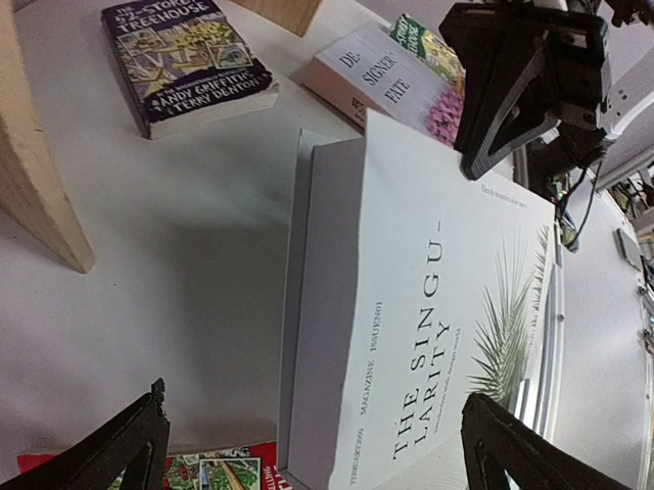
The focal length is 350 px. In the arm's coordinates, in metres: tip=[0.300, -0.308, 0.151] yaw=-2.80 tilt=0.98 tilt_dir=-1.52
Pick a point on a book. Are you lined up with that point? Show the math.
Book: pixel (191, 71)
Spot straight below the gripper: (232, 408)
Gap right in the image ≈ -0.079 m
Gap up in the image ≈ 0.274 m
Image right, in the arm's axes = (cos(yaw), sin(yaw)) = (cos(-2.80), sin(-2.80)) = (-0.942, -0.335)
Image up, in the arm's axes = (-sin(yaw), cos(yaw)) = (0.335, -0.942)
Move = gap right · image right + gap up · image up = -0.079 · (-0.942, -0.335) + 0.274 · (0.335, -0.942) = (0.166, -0.232) m
New position = tip + move = (0.300, -0.308) + (0.166, -0.232) = (0.466, -0.540) m
Distance to move = √(0.166² + (-0.232)²) = 0.285 m
Lined up (within 0.02 m)? 0.285 ≥ 0.02, so no
